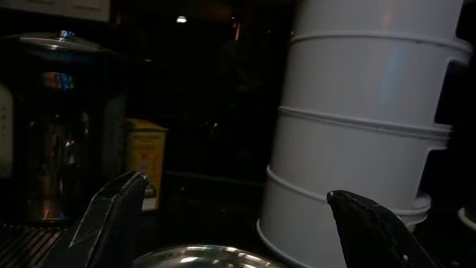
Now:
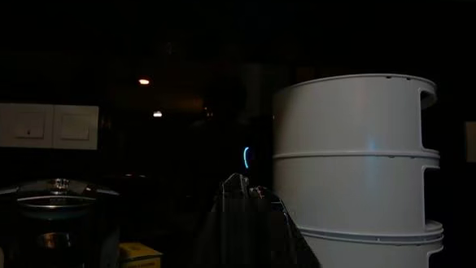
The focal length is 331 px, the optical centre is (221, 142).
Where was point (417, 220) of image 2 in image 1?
[427, 114]
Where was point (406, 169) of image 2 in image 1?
[429, 58]
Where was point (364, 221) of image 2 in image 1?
[371, 109]
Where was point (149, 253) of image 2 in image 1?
[155, 127]
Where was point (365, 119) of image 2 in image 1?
out of view
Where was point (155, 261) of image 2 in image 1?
[159, 136]
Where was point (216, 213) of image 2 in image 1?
on the gripper
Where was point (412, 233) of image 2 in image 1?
[418, 126]
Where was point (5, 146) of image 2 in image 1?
[16, 7]
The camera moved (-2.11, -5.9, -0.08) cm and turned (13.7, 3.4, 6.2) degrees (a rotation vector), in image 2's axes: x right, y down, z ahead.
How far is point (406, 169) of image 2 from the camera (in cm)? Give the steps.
Same point in image 1: (429, 58)
Lens distortion: small
Corrected for the turn = (429, 58) rotated by (-13.7, -3.4, -6.2) degrees = (390, 121)
Shift in y = 121 - 169 = -48 px
Pixels from centre = 121 - 142 = -21 px
Depth = (focal length · move down - pixels from centre · move ahead) / shift = (331 · (-5.9) - (-21) · (-0.08)) / (-48) = (-1952.9 - 1.68) / (-48) = -1954.58 / (-48) = 40.7 cm
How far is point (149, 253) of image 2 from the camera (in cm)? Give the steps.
Same point in image 1: (155, 127)
Lens distortion: small
Corrected for the turn = (155, 127) rotated by (-13.7, -3.4, -6.2) degrees = (136, 216)
Shift in y = 216 - 253 = -37 px
Pixels from centre = 216 - 142 = 74 px
Depth = (focal length · move down - pixels from centre · move ahead) / shift = (331 · (-5.9) - 74 · (-0.08)) / (-37) = (-1952.9 - (-5.92)) / (-37) = -1946.98 / (-37) = 52.6 cm
